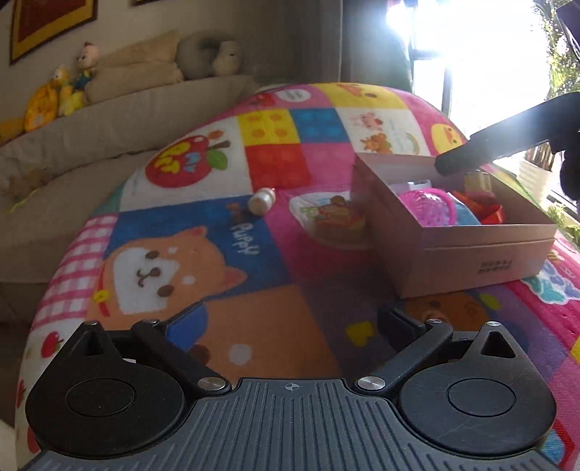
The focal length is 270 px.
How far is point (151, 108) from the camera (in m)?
0.936
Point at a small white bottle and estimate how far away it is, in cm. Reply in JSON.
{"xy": [262, 200], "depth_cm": 32.4}
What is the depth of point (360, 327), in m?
0.191
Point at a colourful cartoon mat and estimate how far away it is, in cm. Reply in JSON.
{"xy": [276, 152], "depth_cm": 42.9}
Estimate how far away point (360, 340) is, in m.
0.181
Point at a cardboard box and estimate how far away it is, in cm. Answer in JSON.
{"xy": [475, 250], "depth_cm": 18.6}
